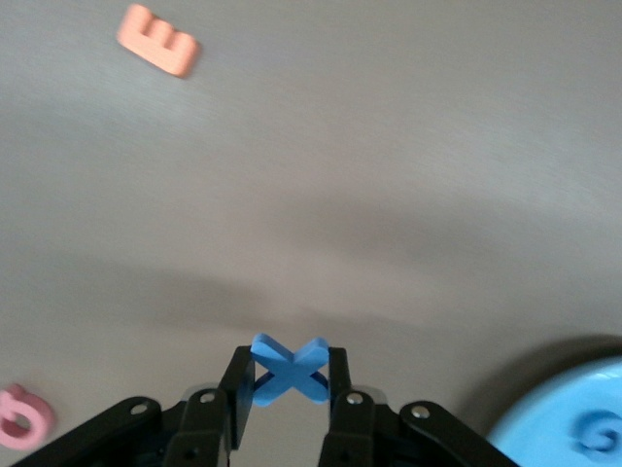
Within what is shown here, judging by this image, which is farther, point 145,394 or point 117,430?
point 145,394

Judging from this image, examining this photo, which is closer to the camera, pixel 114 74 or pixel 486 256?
pixel 114 74

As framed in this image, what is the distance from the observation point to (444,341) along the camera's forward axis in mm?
225

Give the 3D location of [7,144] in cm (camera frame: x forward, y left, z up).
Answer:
(19.1, 15.7, 4.8)

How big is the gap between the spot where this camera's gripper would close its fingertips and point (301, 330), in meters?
0.06

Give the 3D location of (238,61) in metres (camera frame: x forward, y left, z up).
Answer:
(0.187, 0.038, 0.088)

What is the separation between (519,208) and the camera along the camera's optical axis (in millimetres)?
209

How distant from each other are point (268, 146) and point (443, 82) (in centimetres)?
9.6

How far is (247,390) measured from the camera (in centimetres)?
14.4

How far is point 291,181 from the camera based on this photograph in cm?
20.1

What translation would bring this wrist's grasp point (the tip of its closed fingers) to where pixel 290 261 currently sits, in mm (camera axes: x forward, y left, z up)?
(46, 3, 49)

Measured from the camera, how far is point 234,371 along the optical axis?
5.43 inches

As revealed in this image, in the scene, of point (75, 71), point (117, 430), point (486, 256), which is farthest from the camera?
point (486, 256)

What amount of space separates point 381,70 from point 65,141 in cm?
16.6

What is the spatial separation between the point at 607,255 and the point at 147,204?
0.860ft

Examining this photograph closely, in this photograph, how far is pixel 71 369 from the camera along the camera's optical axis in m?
0.22

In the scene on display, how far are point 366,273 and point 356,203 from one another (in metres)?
0.04

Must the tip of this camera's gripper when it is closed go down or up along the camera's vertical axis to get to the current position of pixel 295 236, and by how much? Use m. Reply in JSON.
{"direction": "up", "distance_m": 0.063}

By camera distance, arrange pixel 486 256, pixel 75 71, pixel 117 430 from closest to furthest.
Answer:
pixel 117 430 → pixel 75 71 → pixel 486 256

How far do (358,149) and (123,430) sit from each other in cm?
15.8

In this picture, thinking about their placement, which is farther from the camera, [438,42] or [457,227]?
[457,227]

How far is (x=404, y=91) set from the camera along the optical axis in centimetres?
19.3

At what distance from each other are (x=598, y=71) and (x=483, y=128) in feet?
0.21

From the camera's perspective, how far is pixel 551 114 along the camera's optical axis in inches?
7.81

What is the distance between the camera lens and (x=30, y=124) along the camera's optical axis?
190mm

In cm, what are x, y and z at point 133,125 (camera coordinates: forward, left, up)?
(19.2, 9.2, 5.8)

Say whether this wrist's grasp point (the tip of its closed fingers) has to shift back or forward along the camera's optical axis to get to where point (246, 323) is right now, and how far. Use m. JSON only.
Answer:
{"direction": "forward", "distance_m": 0.054}
